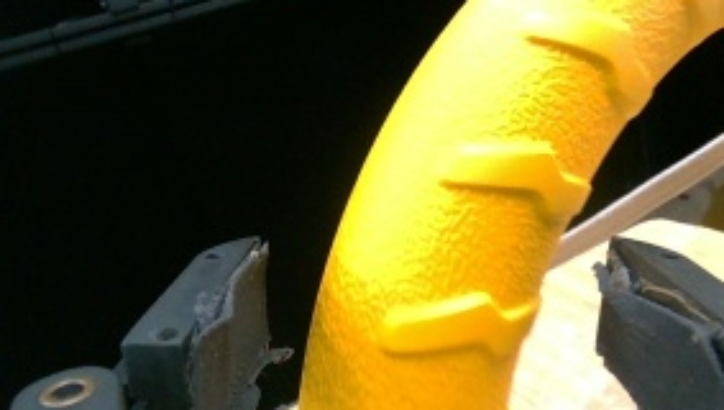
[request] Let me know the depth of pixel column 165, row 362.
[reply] 73 mm
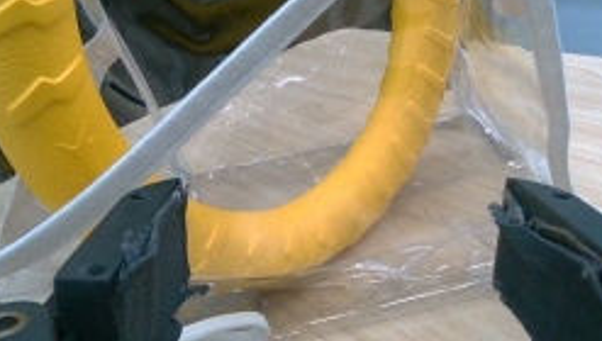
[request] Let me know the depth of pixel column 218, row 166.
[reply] 434 mm
